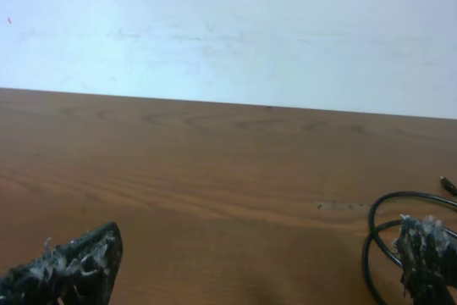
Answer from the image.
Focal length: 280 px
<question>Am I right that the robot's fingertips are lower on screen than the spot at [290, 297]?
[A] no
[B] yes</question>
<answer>A</answer>
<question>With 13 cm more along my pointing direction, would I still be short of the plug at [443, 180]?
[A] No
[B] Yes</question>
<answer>B</answer>
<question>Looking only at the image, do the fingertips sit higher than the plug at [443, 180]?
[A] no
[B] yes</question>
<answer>A</answer>
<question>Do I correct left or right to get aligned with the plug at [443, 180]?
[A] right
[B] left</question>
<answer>A</answer>
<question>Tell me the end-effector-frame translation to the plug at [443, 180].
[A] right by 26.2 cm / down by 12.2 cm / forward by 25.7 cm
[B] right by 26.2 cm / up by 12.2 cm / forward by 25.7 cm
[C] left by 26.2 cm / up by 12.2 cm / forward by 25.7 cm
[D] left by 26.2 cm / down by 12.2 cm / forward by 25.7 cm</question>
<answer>A</answer>
